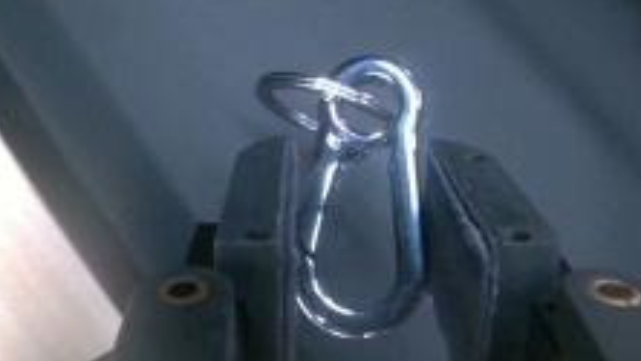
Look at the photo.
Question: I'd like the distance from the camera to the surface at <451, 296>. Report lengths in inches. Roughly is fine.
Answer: 3 inches

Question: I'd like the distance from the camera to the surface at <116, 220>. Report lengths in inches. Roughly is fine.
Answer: 6 inches

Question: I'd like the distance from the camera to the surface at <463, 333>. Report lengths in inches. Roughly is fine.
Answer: 3 inches

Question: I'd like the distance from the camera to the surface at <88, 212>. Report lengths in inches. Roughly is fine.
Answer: 6 inches

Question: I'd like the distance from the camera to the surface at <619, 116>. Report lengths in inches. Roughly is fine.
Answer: 6 inches

